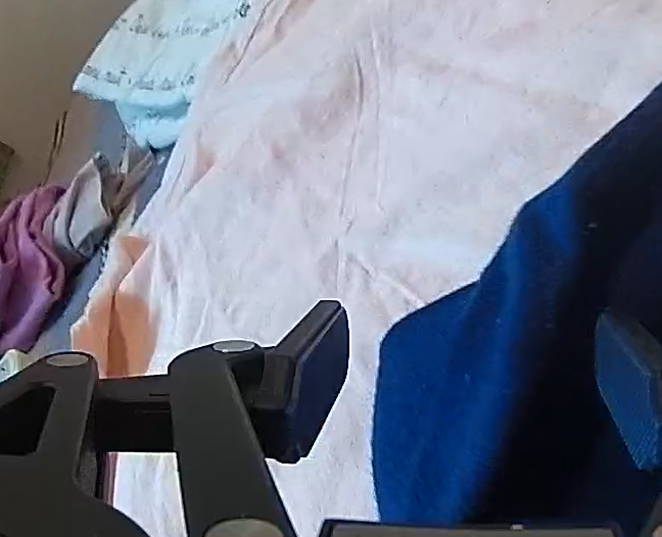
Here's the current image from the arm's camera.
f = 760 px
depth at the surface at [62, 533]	6 cm
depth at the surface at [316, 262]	38 cm
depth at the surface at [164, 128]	82 cm
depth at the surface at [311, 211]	40 cm
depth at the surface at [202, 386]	9 cm
